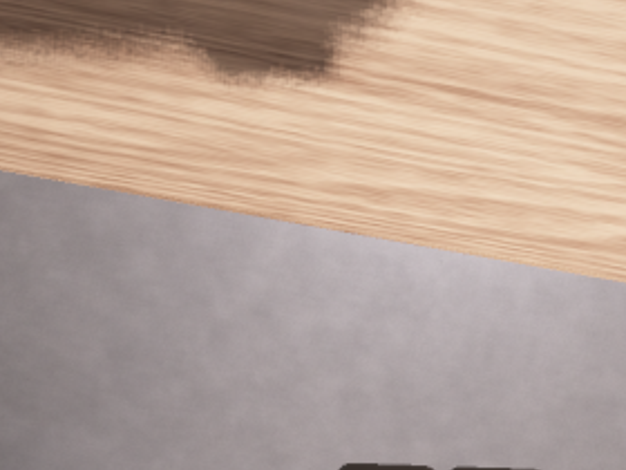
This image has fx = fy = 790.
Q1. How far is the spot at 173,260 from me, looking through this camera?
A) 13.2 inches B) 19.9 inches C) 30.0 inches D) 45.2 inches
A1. D

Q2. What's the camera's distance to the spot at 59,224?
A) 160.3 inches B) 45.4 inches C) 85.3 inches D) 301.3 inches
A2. B

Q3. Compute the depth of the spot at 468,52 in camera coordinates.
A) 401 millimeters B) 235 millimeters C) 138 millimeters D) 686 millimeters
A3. B

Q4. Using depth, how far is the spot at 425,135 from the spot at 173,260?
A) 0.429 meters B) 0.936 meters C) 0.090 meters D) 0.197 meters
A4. B

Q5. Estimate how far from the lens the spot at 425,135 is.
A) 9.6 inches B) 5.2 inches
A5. A

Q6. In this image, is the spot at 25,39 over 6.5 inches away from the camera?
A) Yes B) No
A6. A

